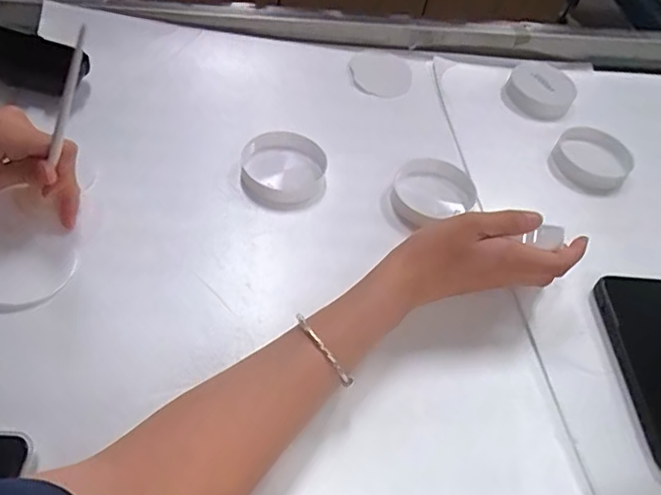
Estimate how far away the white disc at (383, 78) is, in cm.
61.0
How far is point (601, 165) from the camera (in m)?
0.545
